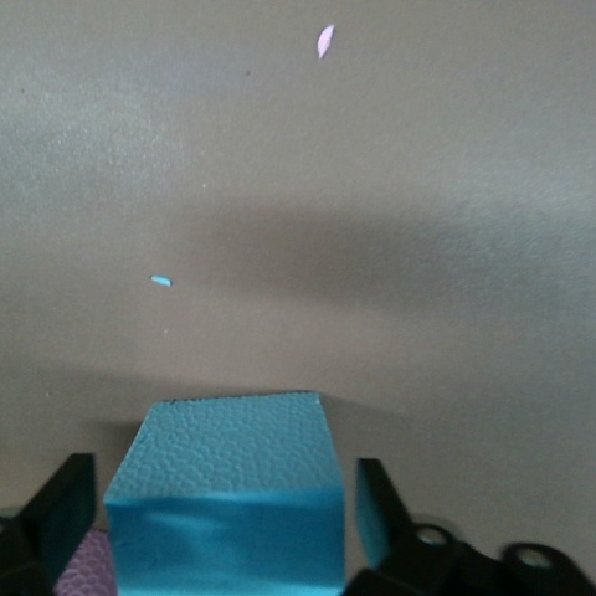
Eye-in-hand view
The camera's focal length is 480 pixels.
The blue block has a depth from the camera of 118 mm.
